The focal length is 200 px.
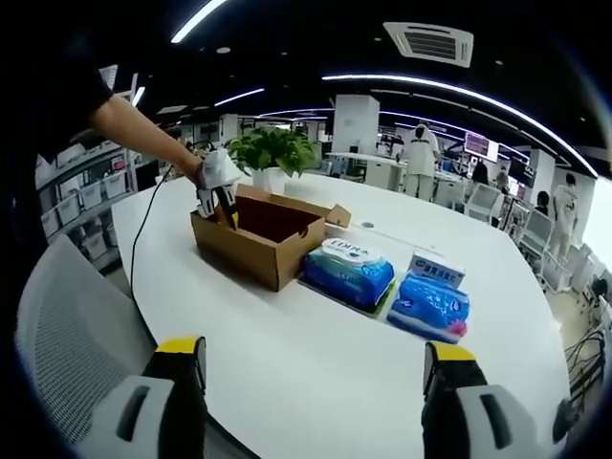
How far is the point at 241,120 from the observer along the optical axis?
5305 millimetres

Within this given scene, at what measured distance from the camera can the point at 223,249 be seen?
0.39m

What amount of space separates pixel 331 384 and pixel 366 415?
0.06 metres

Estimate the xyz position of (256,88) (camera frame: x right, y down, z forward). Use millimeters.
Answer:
(-1545, -4233, 3967)

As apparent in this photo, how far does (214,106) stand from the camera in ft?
15.52

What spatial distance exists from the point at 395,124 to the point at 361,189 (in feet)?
19.93

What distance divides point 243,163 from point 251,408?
0.81 meters

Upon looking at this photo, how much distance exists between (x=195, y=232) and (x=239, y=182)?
2.393 feet

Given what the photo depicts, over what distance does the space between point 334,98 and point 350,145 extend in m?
1.64

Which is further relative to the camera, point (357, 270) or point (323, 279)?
point (323, 279)

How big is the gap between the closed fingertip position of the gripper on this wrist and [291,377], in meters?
0.14

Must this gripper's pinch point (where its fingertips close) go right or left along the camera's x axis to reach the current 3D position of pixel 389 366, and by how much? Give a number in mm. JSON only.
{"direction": "right", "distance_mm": 89}

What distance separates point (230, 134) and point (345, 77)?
413.7cm

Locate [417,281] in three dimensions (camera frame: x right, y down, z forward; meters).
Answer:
(0.164, 0.055, 0.290)

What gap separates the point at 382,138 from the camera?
5.21m

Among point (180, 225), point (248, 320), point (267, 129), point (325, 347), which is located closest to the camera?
point (325, 347)

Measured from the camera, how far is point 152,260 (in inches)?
15.21

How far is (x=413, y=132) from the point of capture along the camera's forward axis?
219.1cm

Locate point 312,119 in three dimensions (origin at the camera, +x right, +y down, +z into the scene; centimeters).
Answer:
(-8.0, -393.2, 527.9)

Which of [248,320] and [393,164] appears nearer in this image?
[248,320]

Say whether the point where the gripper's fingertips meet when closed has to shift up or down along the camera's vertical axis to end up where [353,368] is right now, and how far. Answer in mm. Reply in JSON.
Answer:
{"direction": "down", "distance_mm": 101}

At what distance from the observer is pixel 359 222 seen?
0.63 m

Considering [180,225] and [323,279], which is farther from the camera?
[180,225]

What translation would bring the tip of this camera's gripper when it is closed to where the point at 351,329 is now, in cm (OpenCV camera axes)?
(4.3, 6.7, 15.3)

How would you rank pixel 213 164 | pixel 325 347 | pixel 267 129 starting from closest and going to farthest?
1. pixel 325 347
2. pixel 213 164
3. pixel 267 129

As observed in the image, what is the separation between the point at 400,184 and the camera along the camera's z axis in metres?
3.32

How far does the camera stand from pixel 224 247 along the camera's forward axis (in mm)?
385
